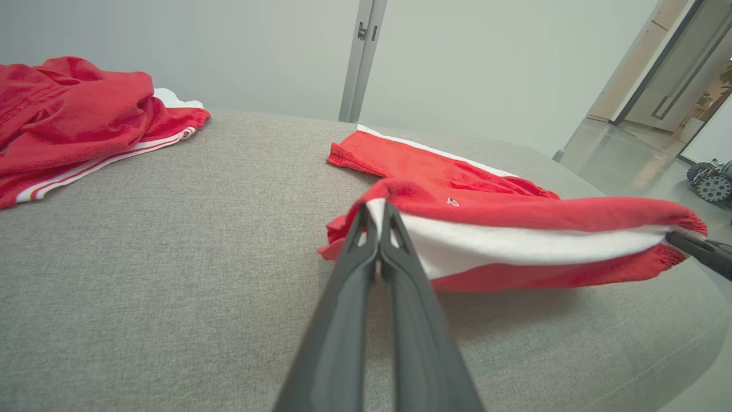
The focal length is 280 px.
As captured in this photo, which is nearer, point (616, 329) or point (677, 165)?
point (616, 329)

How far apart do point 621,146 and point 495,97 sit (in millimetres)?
2934

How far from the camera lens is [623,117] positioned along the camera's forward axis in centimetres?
347.4

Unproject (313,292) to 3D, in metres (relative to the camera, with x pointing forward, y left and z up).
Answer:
(0.201, 0.038, -0.068)

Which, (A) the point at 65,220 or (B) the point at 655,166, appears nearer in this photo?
(A) the point at 65,220

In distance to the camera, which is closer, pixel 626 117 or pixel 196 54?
pixel 196 54

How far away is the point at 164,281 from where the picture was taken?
17.8 cm

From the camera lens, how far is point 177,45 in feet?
1.872

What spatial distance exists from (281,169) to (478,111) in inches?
31.35

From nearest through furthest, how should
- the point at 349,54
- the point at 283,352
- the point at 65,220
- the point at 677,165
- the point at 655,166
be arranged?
the point at 283,352
the point at 65,220
the point at 349,54
the point at 655,166
the point at 677,165

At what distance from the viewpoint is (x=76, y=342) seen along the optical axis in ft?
0.466

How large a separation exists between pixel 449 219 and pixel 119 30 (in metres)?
0.742

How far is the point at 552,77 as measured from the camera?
90.7 centimetres

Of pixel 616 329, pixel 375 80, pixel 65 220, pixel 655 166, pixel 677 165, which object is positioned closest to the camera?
pixel 65 220

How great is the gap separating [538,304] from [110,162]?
0.410m

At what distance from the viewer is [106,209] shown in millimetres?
207

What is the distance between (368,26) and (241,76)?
320mm

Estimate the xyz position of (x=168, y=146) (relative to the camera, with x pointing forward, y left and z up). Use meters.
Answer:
(0.286, 0.205, 0.053)

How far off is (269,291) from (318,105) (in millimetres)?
628

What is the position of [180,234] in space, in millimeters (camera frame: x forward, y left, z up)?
(207, 139, -28)

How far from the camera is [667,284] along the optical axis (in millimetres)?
338

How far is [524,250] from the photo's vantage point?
0.454ft

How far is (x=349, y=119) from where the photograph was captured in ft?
2.592
